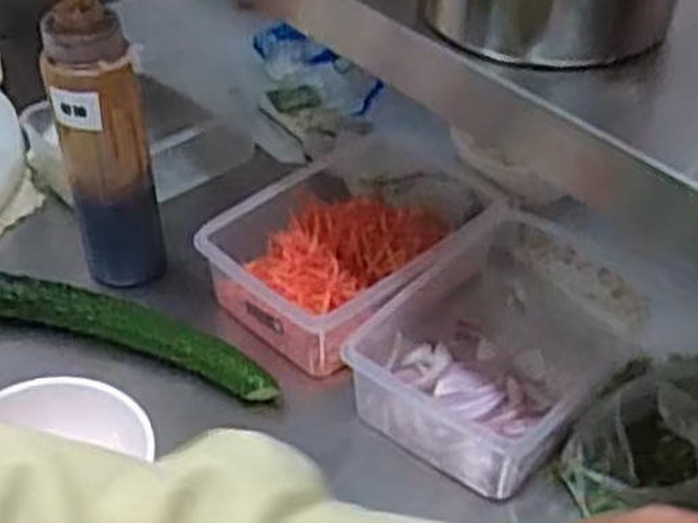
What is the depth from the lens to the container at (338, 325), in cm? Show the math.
Edges: (411, 150), (246, 330)
Actual span across the view ≈ 20.2 cm
Span in pixels = √((411 − 246)² + (330 − 150)²) = 244 px
Focal length ≈ 950 px
Distance = focal length × actual span / span in pixels = 950 × 20.2 / 244 = 78.6 cm
